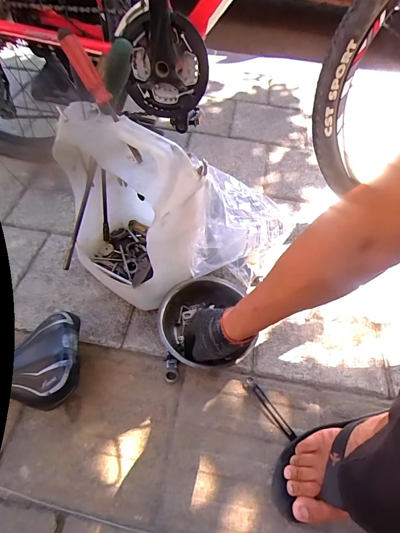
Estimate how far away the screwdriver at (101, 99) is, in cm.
44.9
